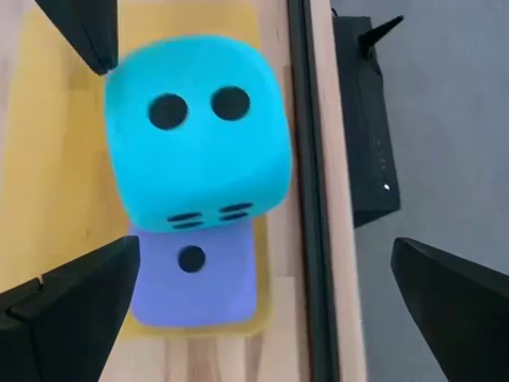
Operator: The purple die seen at (195, 289) stays where it is. Does the cyan die seen at (199, 140) need to move up or down in the image to get there?
1) up 2) down
Robot: 2
Operator: After the gripper moves 10cm in its pointing direction, are the fingertips short of the point level with the cyan die seen at (199, 140)?
1) No 2) Yes
Robot: 1
Operator: gripper right or left of the cyan die seen at (199, 140)?
1) right 2) left
Robot: 1
Operator: Which way — right or left — should the gripper move to back off from the purple die seen at (195, 289)?
1) left 2) right
Robot: 2
